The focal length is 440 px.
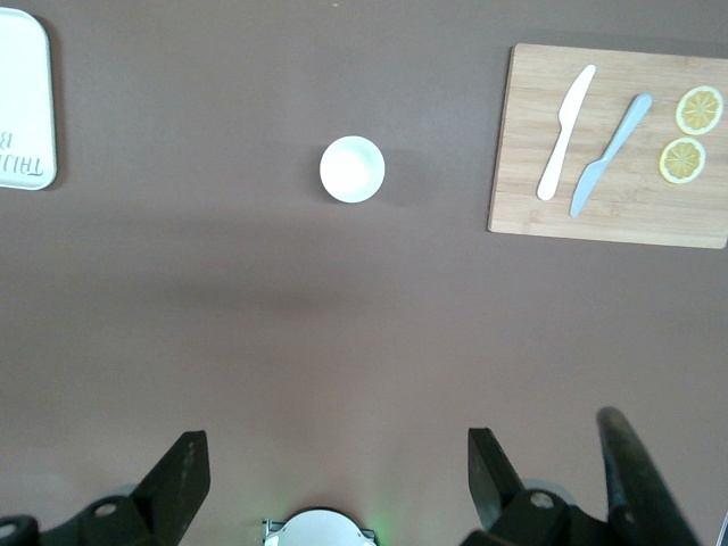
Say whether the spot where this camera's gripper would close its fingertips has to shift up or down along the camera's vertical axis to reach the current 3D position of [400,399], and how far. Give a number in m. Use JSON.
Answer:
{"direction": "down", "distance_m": 0.131}

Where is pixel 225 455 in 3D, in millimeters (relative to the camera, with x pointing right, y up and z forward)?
(-224, -287, 695)

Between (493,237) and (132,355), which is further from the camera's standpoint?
(132,355)

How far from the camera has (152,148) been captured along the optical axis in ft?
1.927

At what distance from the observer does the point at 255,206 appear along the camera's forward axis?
605 mm

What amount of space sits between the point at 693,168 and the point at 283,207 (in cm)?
55.2

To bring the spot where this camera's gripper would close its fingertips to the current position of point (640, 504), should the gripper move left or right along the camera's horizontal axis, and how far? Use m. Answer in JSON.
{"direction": "right", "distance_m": 0.071}

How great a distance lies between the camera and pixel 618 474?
10.4 cm

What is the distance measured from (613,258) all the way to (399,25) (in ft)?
1.405

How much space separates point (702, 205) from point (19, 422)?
105.6 centimetres

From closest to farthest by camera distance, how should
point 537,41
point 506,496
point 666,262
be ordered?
point 506,496 → point 537,41 → point 666,262

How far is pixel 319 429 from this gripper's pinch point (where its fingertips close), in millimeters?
554

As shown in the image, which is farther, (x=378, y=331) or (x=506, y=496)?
(x=378, y=331)

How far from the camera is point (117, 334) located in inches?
25.57

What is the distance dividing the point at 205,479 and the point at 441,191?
1.681 feet

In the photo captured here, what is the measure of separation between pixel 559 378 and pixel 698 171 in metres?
0.341

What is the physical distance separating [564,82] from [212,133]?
0.461 meters

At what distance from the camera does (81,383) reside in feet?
2.193

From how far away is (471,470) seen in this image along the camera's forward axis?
0.144 m

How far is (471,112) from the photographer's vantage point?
57.4 cm

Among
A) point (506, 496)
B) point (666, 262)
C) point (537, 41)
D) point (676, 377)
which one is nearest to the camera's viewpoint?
point (506, 496)

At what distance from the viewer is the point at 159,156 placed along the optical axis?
59.0 cm

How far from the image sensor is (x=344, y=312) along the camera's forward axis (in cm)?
63.9

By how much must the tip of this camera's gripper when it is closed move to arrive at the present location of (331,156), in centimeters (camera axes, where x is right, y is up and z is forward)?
(-3.0, 19.8, 35.1)

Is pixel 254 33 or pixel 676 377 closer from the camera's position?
pixel 254 33

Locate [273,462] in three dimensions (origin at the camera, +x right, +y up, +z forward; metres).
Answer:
(-0.148, -0.299, 0.697)

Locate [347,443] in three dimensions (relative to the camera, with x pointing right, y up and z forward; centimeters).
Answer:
(-3.0, -26.4, 68.9)
